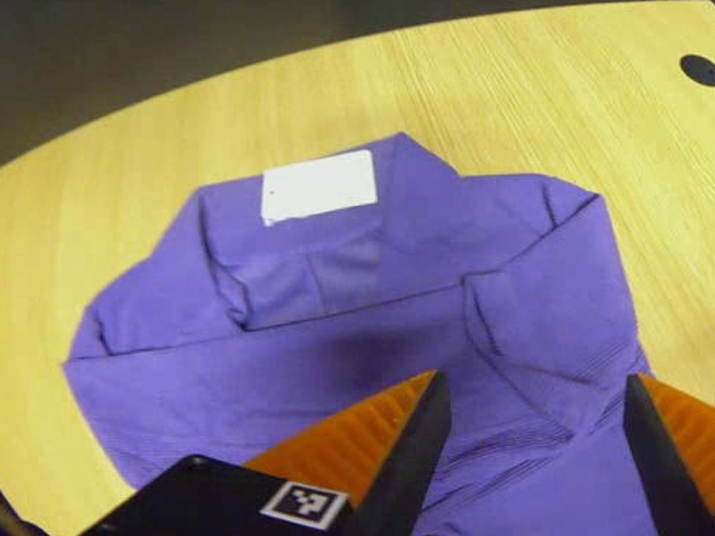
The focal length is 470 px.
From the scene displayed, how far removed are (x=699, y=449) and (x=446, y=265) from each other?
0.742 ft

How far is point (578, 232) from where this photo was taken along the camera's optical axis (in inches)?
11.04

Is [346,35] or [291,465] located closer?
[291,465]

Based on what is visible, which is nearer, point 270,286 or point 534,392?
point 534,392

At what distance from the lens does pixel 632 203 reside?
29.5cm

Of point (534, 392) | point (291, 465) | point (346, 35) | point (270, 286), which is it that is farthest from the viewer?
point (346, 35)

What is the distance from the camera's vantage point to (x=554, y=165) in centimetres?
32.1

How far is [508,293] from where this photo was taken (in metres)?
0.282

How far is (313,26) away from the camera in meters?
0.394

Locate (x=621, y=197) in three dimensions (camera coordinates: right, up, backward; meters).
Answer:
(0.197, 0.058, -0.299)

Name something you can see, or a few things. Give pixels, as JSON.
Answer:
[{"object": "white tag", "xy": [319, 186]}, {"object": "purple garment", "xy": [371, 312]}]

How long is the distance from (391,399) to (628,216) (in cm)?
26.2

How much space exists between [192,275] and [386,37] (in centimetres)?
31.6

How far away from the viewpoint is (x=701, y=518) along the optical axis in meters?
0.060

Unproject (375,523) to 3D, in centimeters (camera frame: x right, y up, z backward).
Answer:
(-0.3, -5.8, -7.9)

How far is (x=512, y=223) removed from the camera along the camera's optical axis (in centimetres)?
30.0

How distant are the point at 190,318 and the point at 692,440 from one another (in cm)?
30.5

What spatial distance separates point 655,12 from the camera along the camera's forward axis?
14.53 inches
